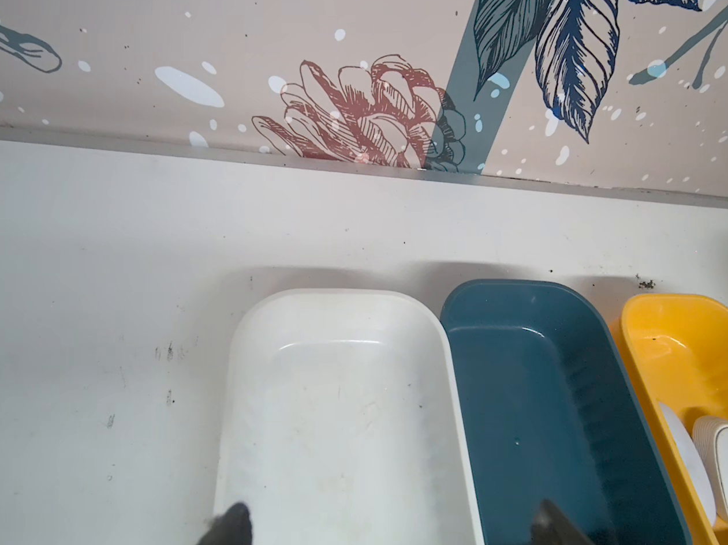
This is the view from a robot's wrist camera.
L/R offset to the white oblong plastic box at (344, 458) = Left: 0.04 metres.
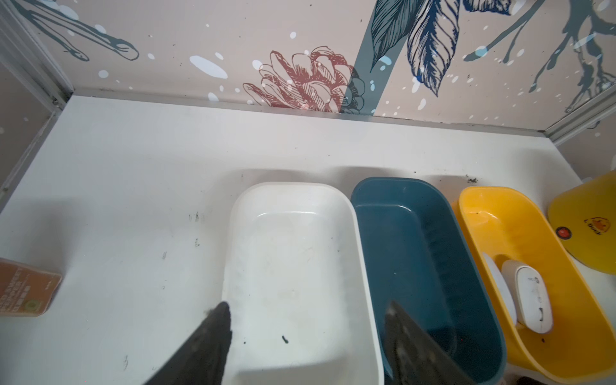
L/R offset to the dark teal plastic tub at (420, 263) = Right: 0.18 metres.
